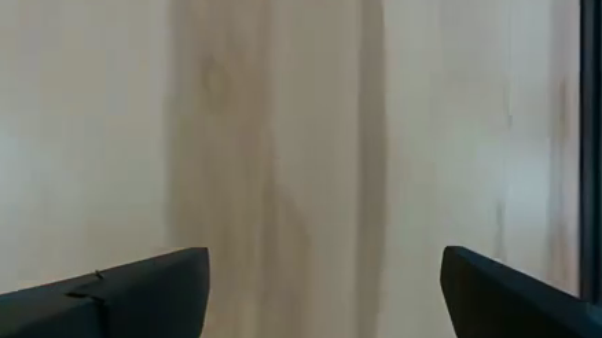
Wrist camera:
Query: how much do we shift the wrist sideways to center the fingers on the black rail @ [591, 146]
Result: Roughly 16.8 cm right for the black rail @ [591, 146].
